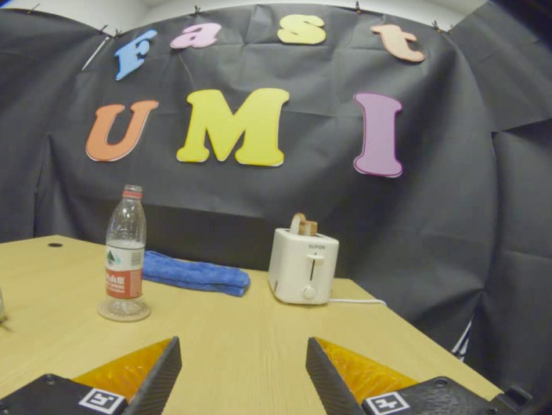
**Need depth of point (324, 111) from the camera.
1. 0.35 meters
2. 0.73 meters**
2.

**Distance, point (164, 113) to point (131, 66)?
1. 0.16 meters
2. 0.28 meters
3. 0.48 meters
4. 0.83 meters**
3.

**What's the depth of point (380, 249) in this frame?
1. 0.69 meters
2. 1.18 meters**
1.

